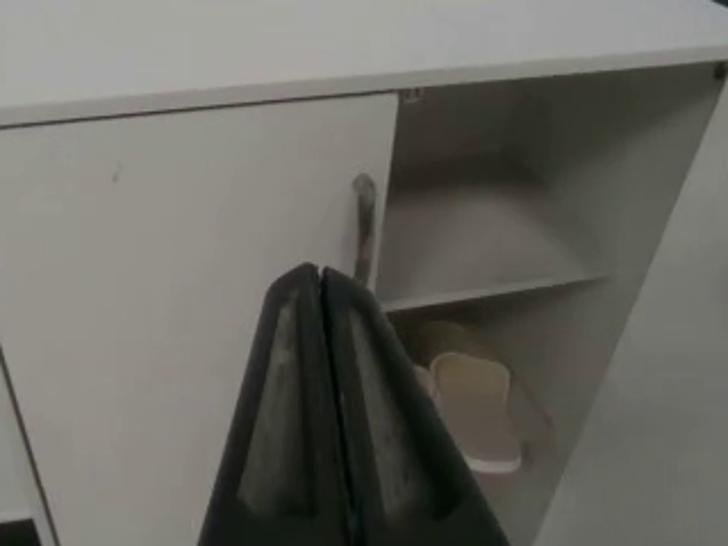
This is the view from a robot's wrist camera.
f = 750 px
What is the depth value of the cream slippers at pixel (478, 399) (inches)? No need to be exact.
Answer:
approximately 32 in
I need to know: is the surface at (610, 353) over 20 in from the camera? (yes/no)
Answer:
yes
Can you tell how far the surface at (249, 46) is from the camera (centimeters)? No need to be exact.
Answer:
approximately 45 cm
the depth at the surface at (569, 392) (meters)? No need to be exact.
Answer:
approximately 0.76 m
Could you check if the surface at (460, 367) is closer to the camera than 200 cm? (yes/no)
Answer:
yes
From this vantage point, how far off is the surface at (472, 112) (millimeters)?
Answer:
approximately 800 mm
